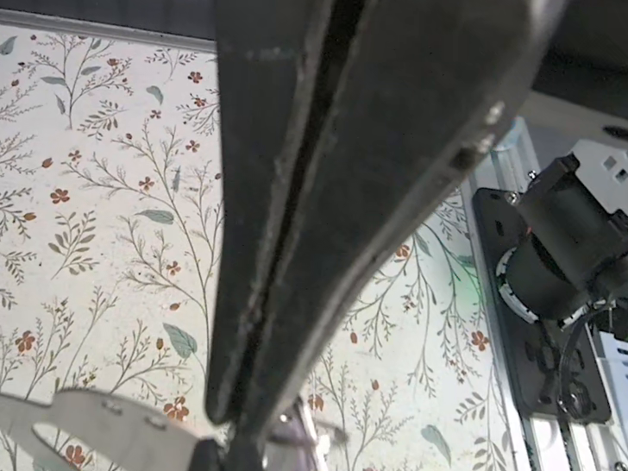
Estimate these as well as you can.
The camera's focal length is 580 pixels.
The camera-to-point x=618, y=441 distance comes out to 50.9 centimeters.
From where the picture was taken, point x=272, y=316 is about 9.3 centimeters away.
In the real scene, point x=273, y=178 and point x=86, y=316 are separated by 41.4 centimeters, point to point.
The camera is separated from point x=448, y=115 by 7.6 centimeters.
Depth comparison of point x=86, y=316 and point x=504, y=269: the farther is point x=504, y=269.
